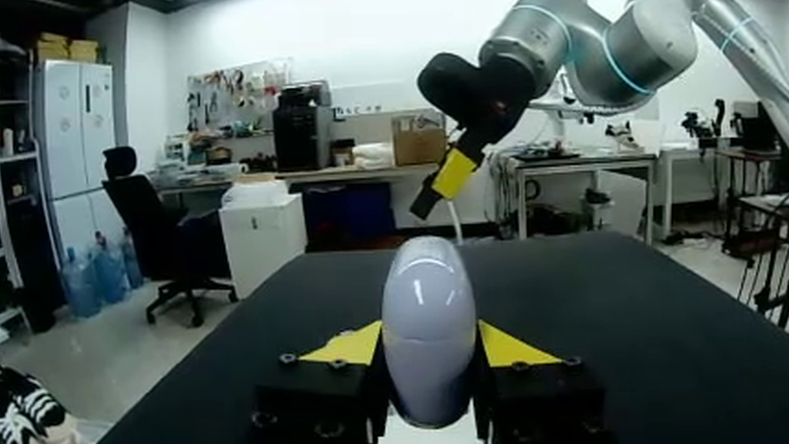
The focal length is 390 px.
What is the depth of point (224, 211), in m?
2.03
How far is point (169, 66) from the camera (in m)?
3.17
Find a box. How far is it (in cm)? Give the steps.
Position in the image: (419, 138)
Edge pixels: (393, 138), (446, 138)
Size in pixels = 446 - 393 = 53 px
Physical size ≈ 35.1 cm
Depth = focal length * physical size / size in pixels = 390 * 35.1 / 53 = 258.3 cm
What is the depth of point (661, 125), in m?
2.54
